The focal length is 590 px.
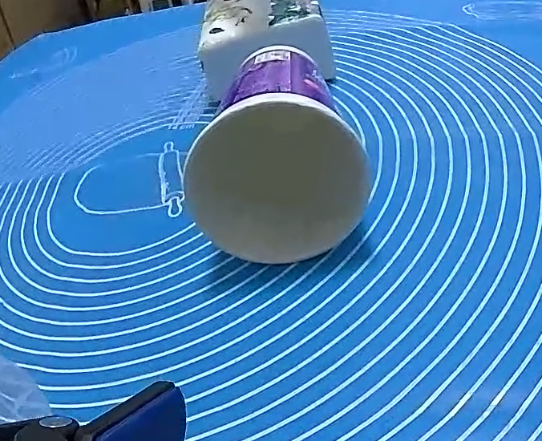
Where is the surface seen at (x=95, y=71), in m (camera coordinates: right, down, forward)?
(-0.174, -0.143, 0.555)

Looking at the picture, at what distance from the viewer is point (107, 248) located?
326 mm

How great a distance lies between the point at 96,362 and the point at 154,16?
0.490 metres

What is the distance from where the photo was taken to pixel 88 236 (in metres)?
0.338

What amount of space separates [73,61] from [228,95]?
0.374m

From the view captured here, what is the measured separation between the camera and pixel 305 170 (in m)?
0.255

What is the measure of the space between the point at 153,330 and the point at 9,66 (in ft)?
1.704

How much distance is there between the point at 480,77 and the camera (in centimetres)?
38.4

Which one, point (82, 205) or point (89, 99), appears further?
point (89, 99)

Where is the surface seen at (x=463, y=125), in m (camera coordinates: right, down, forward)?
(0.113, -0.057, 0.339)

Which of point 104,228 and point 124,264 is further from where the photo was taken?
point 104,228

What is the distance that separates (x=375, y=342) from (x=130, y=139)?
0.843ft

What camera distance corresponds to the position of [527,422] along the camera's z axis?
18.7 centimetres

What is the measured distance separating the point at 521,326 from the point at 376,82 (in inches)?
9.14

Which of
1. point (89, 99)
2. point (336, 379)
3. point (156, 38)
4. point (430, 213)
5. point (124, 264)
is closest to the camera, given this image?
point (336, 379)

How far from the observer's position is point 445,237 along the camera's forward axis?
27.0cm

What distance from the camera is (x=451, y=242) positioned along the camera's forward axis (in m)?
0.267

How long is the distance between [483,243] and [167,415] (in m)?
0.184

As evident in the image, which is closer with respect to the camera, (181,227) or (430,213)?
(430,213)

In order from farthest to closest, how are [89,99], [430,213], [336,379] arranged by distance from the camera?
[89,99] → [430,213] → [336,379]

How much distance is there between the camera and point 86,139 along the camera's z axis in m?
0.440

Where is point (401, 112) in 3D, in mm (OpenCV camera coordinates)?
(80, -68, 365)

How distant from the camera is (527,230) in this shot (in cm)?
26.1
